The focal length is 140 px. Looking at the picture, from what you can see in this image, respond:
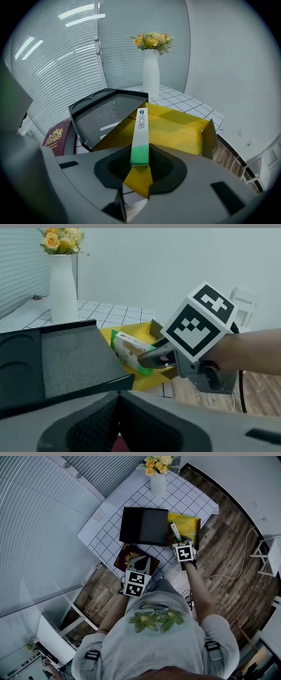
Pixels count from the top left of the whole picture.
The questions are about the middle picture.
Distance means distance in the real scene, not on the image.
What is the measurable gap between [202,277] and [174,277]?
31.7cm

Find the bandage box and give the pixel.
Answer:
(129, 349)

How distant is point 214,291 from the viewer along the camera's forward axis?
18.8cm

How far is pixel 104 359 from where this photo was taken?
277mm

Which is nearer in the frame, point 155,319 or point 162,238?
point 155,319

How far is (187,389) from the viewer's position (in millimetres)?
1315

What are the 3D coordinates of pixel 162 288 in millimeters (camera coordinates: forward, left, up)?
(1430, -235, 524)

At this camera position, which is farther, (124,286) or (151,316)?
(124,286)

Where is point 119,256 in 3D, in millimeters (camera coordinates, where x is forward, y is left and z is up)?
(1160, 172, 760)

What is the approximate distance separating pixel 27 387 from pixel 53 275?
338 millimetres

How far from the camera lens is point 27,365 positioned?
20.0 centimetres

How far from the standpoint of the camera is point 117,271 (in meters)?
1.239

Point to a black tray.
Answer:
(49, 366)

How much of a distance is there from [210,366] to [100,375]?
180mm

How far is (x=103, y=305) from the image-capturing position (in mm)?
631

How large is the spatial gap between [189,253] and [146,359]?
138.8cm

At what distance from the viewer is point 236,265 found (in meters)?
1.363

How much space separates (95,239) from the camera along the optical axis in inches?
40.08
